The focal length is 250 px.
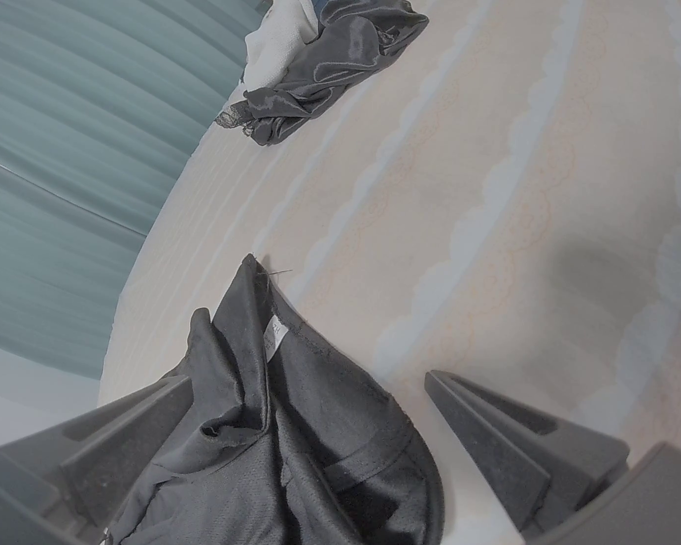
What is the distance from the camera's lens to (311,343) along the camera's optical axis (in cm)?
13.9

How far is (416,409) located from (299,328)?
0.260 ft

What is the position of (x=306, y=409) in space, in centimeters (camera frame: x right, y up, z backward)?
(-1.6, -7.1, -12.4)

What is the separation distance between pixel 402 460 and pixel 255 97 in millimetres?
341

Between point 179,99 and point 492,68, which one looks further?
point 179,99

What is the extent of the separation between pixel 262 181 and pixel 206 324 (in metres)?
0.165

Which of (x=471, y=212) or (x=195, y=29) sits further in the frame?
(x=195, y=29)

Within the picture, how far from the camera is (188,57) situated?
93.2 centimetres

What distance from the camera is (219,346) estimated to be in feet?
0.550

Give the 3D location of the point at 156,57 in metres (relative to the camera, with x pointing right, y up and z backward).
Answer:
(-0.928, 1.127, -0.838)

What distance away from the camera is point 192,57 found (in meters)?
0.944

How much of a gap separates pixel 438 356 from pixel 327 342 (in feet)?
0.193

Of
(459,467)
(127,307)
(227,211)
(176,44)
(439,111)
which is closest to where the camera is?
(459,467)

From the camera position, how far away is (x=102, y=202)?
1.075 meters

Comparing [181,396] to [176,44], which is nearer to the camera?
[181,396]

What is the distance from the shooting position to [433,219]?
0.118m

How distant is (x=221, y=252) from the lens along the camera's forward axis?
10.53 inches

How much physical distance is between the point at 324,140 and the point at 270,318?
156 millimetres

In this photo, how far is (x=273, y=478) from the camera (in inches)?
4.09

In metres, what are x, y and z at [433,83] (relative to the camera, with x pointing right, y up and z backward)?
(0.068, 0.125, -0.143)

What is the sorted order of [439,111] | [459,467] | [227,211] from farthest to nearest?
[227,211] > [439,111] > [459,467]

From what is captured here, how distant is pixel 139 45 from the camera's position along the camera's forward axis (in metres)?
0.747

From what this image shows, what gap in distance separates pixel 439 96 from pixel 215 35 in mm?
1585
